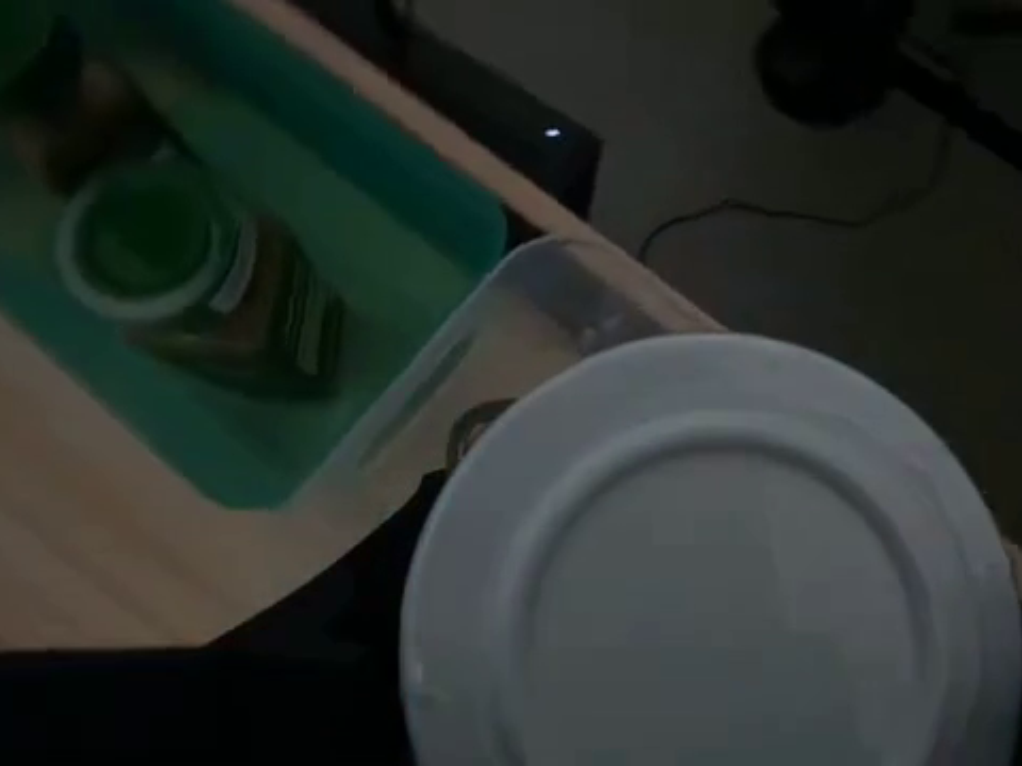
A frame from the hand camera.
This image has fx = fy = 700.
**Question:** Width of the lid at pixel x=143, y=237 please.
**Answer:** 4.1 cm.

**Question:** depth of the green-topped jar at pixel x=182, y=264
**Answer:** 17.3 cm.

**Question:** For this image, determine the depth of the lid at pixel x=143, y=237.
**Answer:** 17.4 cm.

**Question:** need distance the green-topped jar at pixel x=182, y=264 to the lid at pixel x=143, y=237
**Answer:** 1.3 cm.

